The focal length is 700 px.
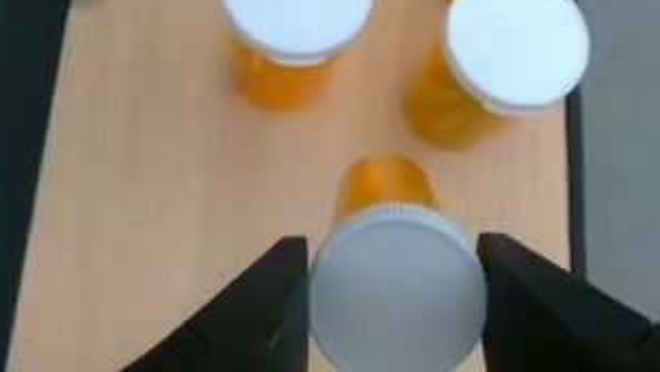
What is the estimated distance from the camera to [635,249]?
1241 mm

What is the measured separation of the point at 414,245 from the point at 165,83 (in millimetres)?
180

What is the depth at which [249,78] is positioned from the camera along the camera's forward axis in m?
0.244

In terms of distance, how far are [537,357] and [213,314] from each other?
37 millimetres

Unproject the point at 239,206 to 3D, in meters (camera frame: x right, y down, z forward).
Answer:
(-0.033, 0.007, 0.253)

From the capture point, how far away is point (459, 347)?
0.334 ft

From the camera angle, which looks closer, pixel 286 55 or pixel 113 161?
pixel 286 55

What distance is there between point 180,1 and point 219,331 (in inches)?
8.47

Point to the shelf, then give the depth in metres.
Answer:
(156, 202), 0.249 metres

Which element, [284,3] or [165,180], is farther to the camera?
[165,180]

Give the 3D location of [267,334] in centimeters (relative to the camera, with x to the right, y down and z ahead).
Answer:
(-0.6, 1.5, 7.2)

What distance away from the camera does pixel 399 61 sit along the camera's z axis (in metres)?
0.274

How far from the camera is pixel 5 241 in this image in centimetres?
27.9

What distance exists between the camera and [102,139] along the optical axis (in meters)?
0.250

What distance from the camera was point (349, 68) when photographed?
0.885 feet

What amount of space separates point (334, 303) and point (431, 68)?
151mm

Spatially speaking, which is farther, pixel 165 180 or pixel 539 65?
pixel 165 180

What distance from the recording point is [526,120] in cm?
27.5
